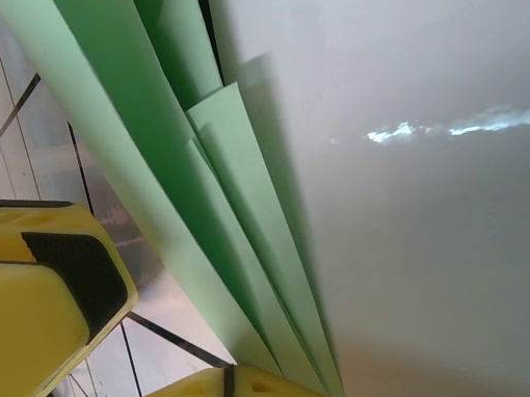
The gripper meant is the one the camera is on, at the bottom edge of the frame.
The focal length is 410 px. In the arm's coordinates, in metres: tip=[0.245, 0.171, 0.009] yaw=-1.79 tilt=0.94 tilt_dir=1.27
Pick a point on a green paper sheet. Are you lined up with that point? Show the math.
Green paper sheet: at (220, 123)
Where the gripper would land if lowered vertically: (250, 380)
Offset right in the image ≈ -0.003 m
Offset up in the image ≈ 0.059 m
Image right, in the arm's axes = (cos(yaw), sin(yaw)) = (cos(-1.79), sin(-1.79)) = (-0.217, -0.976)
Image up, in the arm's axes = (-sin(yaw), cos(yaw)) = (0.976, -0.217)
Move = offset right × image right + offset up × image up = -0.003 × (-0.217, -0.976) + 0.059 × (0.976, -0.217) = (0.058, -0.010) m
Goal = tip + move = (0.245, 0.171) + (0.058, -0.010) = (0.303, 0.161) m
Length of the move = √(0.058² + (-0.010)²) = 0.059 m
Lined up (within 0.02 m)? 0.059 ≥ 0.02, so no
